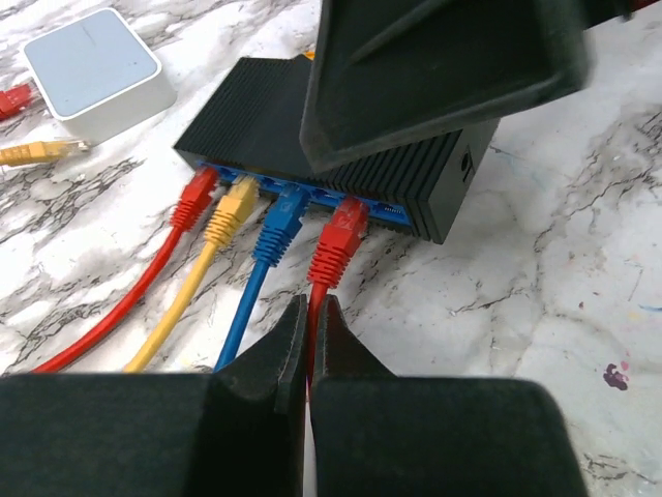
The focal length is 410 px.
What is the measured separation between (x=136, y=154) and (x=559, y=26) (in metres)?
0.234

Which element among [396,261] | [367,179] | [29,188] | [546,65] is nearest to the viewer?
[546,65]

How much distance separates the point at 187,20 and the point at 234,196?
0.214 meters

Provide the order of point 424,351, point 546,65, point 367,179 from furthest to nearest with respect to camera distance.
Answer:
point 424,351
point 367,179
point 546,65

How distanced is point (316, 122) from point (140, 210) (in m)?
0.146

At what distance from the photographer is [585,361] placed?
158 mm

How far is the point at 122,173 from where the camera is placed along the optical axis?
23.4 cm

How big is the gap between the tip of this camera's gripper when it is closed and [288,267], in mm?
47

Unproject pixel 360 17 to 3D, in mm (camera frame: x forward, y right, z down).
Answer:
(90, 6, -53)

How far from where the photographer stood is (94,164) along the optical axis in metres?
0.240

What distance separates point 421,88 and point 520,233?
0.122m

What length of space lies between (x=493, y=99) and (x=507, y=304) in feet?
0.384

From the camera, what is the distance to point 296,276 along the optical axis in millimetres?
189

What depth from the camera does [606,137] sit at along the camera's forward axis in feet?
0.696

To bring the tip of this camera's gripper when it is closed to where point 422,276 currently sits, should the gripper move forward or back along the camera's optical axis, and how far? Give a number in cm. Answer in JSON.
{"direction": "forward", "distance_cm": 3.3}

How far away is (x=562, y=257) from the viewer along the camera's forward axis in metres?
0.180

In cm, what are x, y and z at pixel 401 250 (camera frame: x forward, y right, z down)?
(19.0, 3.2, -0.2)

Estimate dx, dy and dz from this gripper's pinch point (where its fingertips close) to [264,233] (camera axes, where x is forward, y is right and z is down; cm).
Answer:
(1.3, -2.1, -2.7)

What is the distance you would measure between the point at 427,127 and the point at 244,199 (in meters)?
0.107

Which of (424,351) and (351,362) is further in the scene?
(424,351)

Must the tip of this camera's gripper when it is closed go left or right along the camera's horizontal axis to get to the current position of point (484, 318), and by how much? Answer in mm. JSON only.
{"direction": "right", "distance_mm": 70}

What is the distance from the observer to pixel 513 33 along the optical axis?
0.244 ft

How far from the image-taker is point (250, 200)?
0.602ft

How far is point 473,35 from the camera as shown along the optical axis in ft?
0.259

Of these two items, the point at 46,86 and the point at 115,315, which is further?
the point at 46,86

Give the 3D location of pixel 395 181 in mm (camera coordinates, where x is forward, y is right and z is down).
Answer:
(141, 21, -25)

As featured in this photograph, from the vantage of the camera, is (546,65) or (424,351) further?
(424,351)
